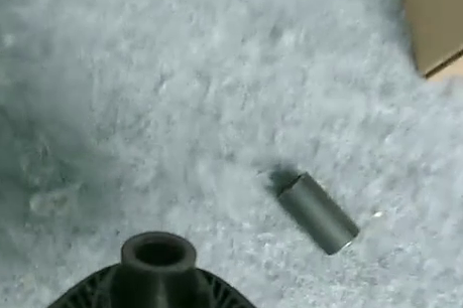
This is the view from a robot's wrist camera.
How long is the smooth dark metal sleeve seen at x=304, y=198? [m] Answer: about 0.034 m
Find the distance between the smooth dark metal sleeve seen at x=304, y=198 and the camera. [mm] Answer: about 190 mm
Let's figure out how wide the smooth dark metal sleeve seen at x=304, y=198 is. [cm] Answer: about 1.7 cm
